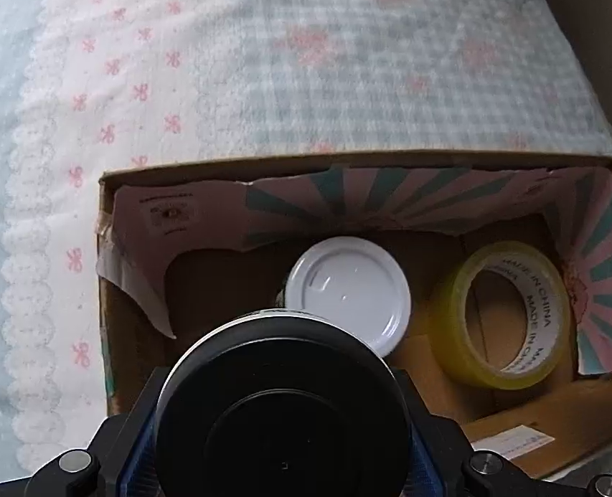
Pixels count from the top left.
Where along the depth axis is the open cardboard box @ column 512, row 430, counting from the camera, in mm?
around 228 millimeters
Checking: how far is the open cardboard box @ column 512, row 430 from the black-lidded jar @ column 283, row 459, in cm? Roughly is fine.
around 21 centimeters
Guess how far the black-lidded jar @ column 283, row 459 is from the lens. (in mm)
around 74 millimeters
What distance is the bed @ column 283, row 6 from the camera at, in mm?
around 349 millimeters
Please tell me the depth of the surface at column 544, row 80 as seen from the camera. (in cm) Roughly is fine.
around 39 centimeters
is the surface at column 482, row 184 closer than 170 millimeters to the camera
no
